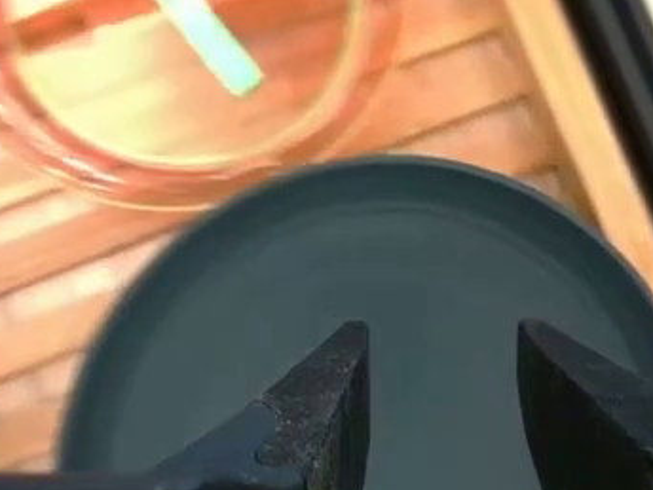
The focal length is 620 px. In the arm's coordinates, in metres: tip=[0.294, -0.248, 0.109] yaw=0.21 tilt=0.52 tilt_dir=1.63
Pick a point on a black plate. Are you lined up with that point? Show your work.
Black plate: at (264, 289)
Where the gripper would land: (400, 338)
Gap right in the picture ≈ -0.047 m
Gap up in the picture ≈ 0.016 m
Picture right, in the arm's axes = (cos(yaw), sin(yaw)) = (cos(0.21), sin(0.21)) = (0.978, 0.208)
Picture up, in the arm's axes = (-sin(yaw), cos(yaw)) = (-0.208, 0.978)
Move = gap right * picture right + gap up * picture up = -0.047 * (0.978, 0.208) + 0.016 * (-0.208, 0.978) = (-0.049, 0.006) m
Goal = tip + move = (0.294, -0.248) + (-0.049, 0.006) = (0.245, -0.242) m
Distance to move = sqrt((-0.049)^2 + 0.006^2) = 0.049 m
Lined up (within 0.02 m)? 0.049 >= 0.02, so no
